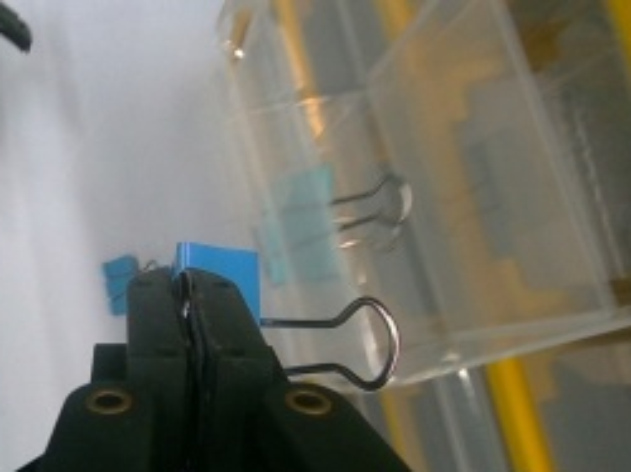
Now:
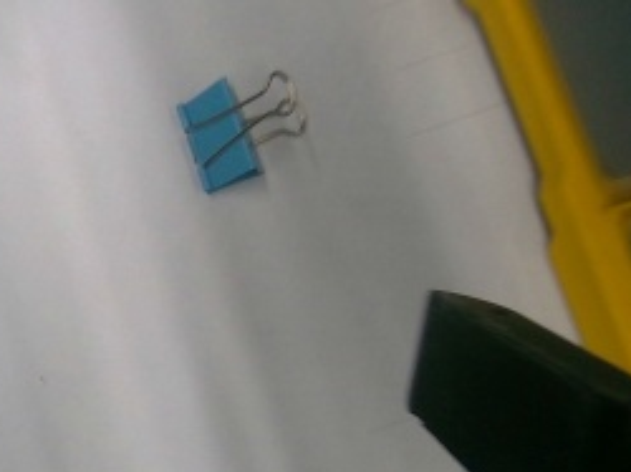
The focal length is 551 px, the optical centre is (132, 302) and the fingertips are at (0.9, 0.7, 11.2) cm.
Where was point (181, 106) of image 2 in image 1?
[105, 263]
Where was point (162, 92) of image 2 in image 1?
[95, 253]
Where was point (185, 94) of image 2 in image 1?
[108, 257]
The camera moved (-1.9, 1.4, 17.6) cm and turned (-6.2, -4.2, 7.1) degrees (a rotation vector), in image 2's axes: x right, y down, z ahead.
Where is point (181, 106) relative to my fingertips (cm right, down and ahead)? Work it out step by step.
Same point in image 1: (105, 263)
Lens distortion: small
Without the rotation = (105, 263) rotated by (6.2, 4.2, -7.1) degrees = (137, 204)
Disparity in y = 204 - 106 = 98 px
Pixels from centre = 204 - 302 = -98 px
Depth = (focal length * move down - pixels from centre * move ahead) / disparity = (551 * 1.4 - (-98) * 17.6) / 98 = (771.4 - (-1724.8)) / 98 = 2496.2 / 98 = 25.5 cm
Right of the camera = (x - centre x) * depth / focal length = (181 - 132) * 25.5 / 551 = 2.3 cm
Down from the camera = (y - centre y) * depth / focal length = (106 - 302) * 25.5 / 551 = -9.1 cm
From the fingertips = (right, down, depth) - fingertips = (2.3, -9.1, 25.5) - (0.9, 0.7, 11.2) = (1.4, -9.8, 14.3) cm
Is that point where the fingertips would close? no
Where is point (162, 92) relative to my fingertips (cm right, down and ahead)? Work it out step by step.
Same point in image 1: (95, 253)
Lens distortion: small
Without the rotation = (95, 253) rotated by (6.2, 4.2, -7.1) degrees = (126, 195)
Disparity in y = 195 - 92 = 103 px
Pixels from centre = 195 - 302 = -107 px
Depth = (focal length * move down - pixels from centre * move ahead) / disparity = (551 * 1.4 - (-107) * 17.6) / 103 = (771.4 - (-1883.2)) / 103 = 2654.6 / 103 = 25.8 cm
Right of the camera = (x - centre x) * depth / focal length = (162 - 132) * 25.8 / 551 = 1.4 cm
Down from the camera = (y - centre y) * depth / focal length = (92 - 302) * 25.8 / 551 = -9.8 cm
From the fingertips = (right, down, depth) - fingertips = (1.4, -9.8, 25.8) - (0.9, 0.7, 11.2) = (0.5, -10.5, 14.6) cm
Is that point where the fingertips would close? no
